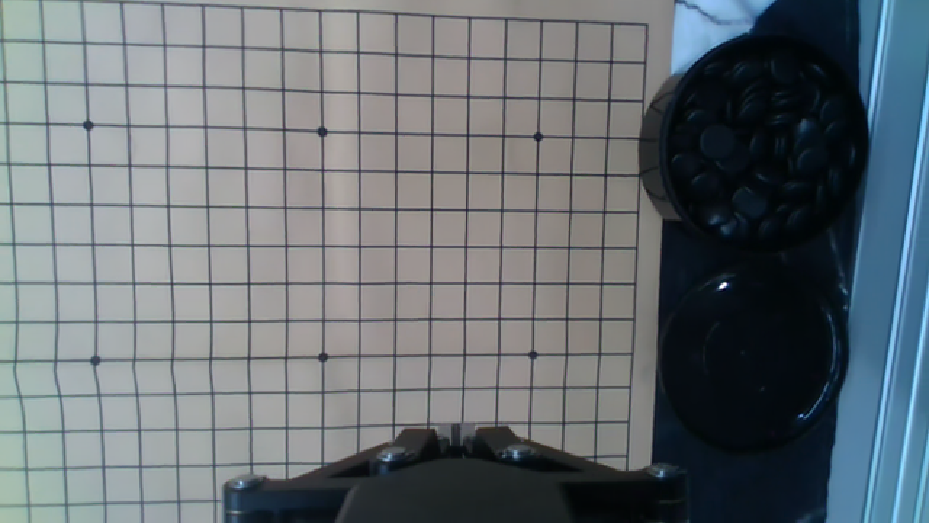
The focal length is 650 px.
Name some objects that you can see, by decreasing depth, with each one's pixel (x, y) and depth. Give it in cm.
1. black round lid: [751, 359], 44.4 cm
2. black go stone: [799, 220], 39.7 cm
3. black go stone: [746, 202], 39.7 cm
4. black go stone: [711, 215], 39.7 cm
5. black go stone: [810, 161], 39.4 cm
6. black go stone: [704, 186], 39.4 cm
7. black round bowl: [762, 144], 39.2 cm
8. black go stone: [784, 69], 38.9 cm
9. black go stone: [685, 166], 38.8 cm
10. black go stone: [716, 141], 38.6 cm

